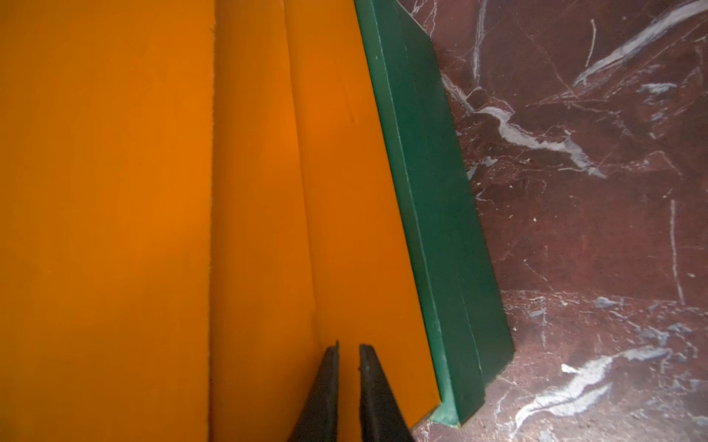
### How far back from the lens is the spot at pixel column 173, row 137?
Looks like 7.6 centimetres.

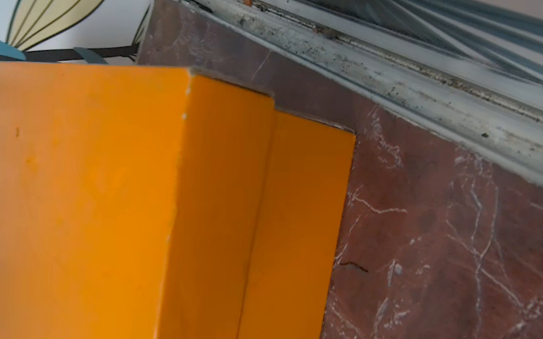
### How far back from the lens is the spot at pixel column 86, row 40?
Looks like 36.8 centimetres.

